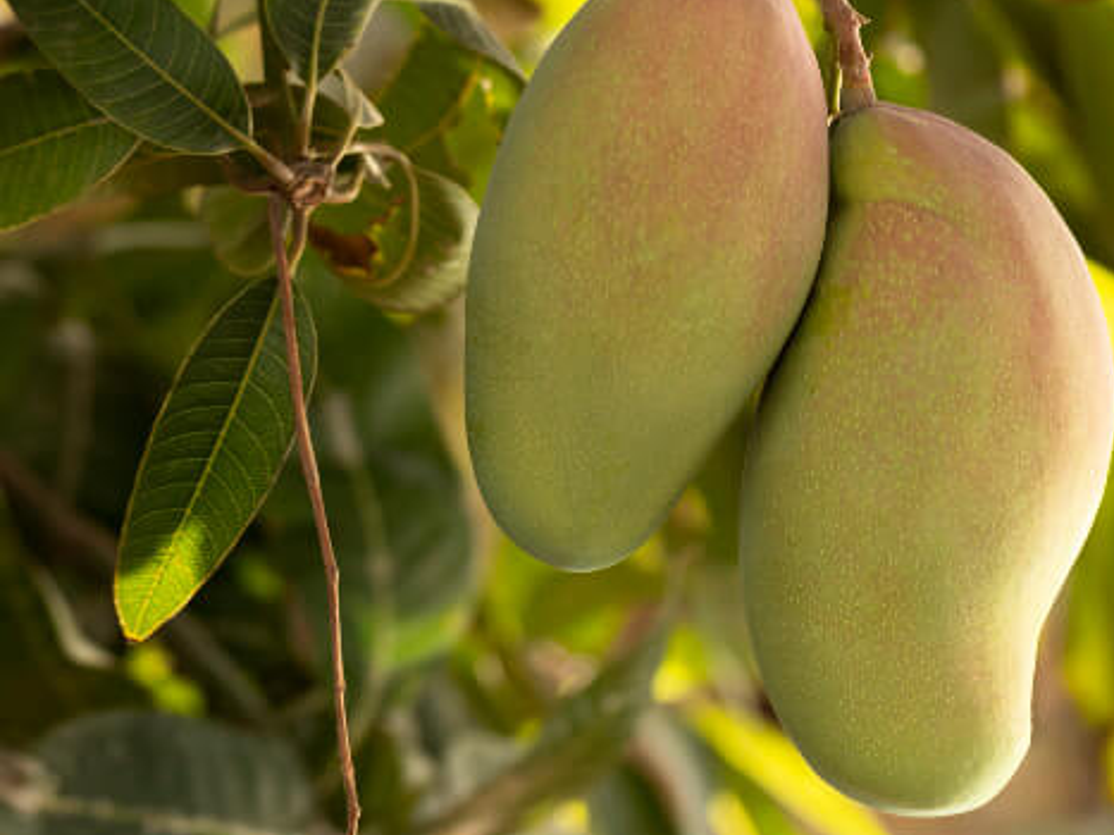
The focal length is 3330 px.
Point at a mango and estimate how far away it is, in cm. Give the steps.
Location: (921, 468)
Opposite edges: (888, 807), (955, 125)
Size in the image = √((955 - 888)² + (807 - 125)²) = 685 px
Actual size ≈ 13.1 cm
Depth = focal length × actual size / size in the image = 3330 × 13.1 / 685 = 63.7 cm
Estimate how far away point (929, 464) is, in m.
0.627
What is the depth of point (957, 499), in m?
0.626
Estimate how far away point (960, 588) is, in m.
0.629
